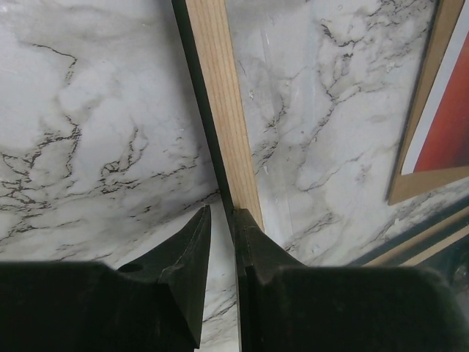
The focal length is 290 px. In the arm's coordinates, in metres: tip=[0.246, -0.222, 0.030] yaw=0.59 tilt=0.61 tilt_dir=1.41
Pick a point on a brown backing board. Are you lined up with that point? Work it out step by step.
Brown backing board: pixel (406, 186)
Where the gripper would land if lowered vertically: (211, 199)
Offset right in the image: about 0.169 m
Offset up in the image: about -0.026 m, after correcting for the viewing angle (in raw pixels, the point is above the landing spot)
Image right, in the arm's axes = (cos(yaw), sin(yaw)) = (cos(0.59), sin(0.59)) = (0.831, 0.556)
Image up, in the arm's axes = (-sin(yaw), cos(yaw)) = (-0.556, 0.831)
Move = offset right * image right + offset up * image up = 0.169 * (0.831, 0.556) + (-0.026) * (-0.556, 0.831) = (0.155, 0.072) m
Target = tip + move = (0.246, -0.222) + (0.155, 0.072) = (0.401, -0.150) m
Length of the move = sqrt(0.155^2 + 0.072^2) = 0.171 m
Lined up (within 0.02 m)? 0.171 >= 0.02, so no
